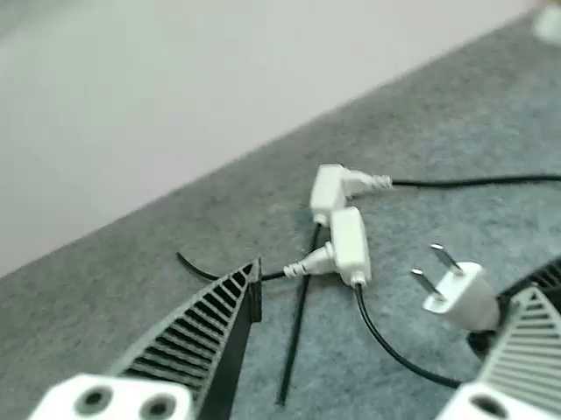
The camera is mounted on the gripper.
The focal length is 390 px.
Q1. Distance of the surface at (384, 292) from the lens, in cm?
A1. The range from the camera to the surface at (384, 292) is 25.3 centimeters.

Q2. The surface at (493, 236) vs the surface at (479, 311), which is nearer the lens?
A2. Of the surface at (493, 236) and the surface at (479, 311), the one in front from the camera's view is the surface at (479, 311).

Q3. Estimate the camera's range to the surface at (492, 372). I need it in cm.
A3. The estimated depth of the surface at (492, 372) from the camera is 8.3 centimeters.

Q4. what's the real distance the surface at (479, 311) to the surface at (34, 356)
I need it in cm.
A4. The real-world distance between the surface at (479, 311) and the surface at (34, 356) is approximately 34.2 centimeters.

